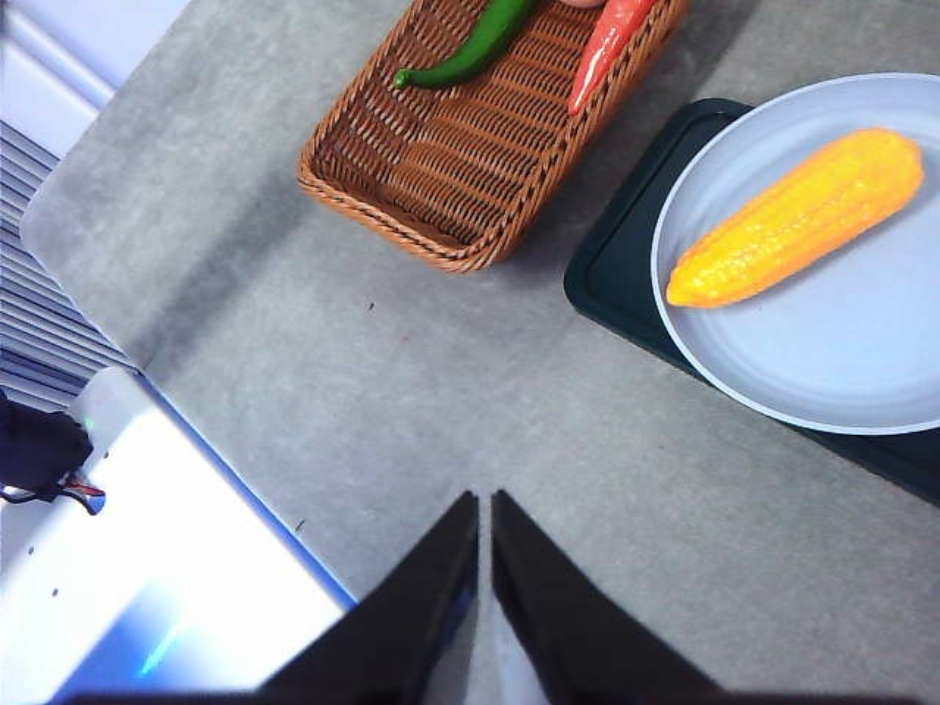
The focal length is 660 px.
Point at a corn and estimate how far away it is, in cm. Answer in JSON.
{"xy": [796, 216], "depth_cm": 32.4}
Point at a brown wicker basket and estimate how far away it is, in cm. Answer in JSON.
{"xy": [485, 125], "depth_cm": 48.2}
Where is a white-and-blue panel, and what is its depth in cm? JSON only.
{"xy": [132, 558], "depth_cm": 47.5}
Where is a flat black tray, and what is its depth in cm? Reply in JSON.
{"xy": [617, 279], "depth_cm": 40.4}
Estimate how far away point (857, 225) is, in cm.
32.4
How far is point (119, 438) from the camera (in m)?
0.526
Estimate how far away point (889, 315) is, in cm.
33.0
